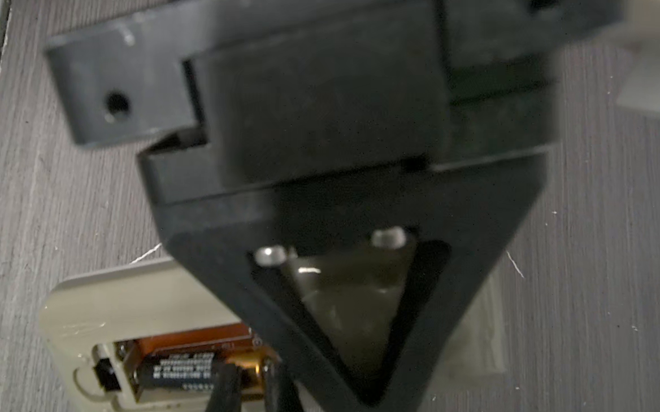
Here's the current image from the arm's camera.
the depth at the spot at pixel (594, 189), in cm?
Around 37.0 centimeters.
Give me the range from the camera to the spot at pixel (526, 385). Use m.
Approximately 0.332 meters.
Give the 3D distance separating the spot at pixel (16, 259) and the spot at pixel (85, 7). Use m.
approx 0.153 meters
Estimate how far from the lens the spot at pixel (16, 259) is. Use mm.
That's 193 millimeters.
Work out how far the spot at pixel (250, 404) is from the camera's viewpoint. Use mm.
Roughly 107 millimeters from the viewpoint.
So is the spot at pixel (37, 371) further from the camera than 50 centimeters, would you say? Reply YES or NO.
NO
